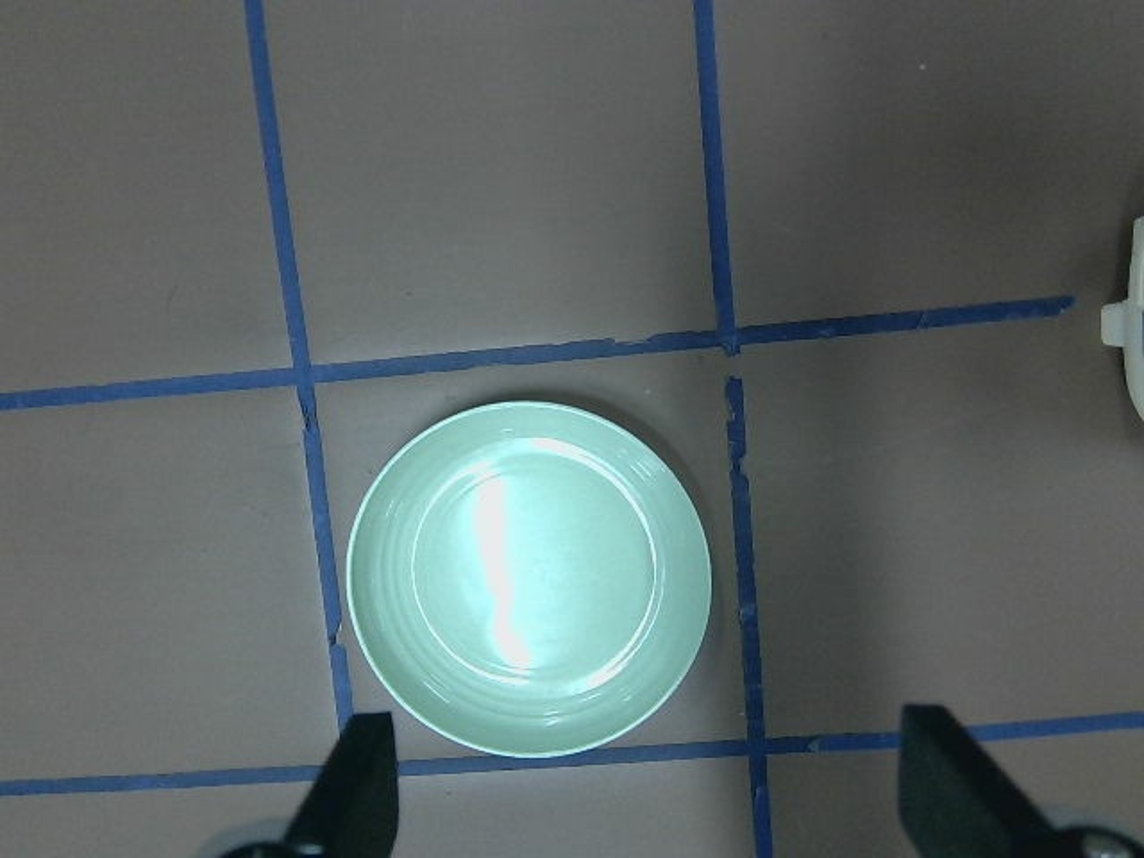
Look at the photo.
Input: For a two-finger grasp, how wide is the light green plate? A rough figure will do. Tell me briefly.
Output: To fit around the light green plate, the fingers should spread 21 centimetres.
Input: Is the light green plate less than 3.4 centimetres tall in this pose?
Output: yes
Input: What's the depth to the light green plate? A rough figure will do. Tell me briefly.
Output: The distance between the lens and the light green plate is 48 centimetres.
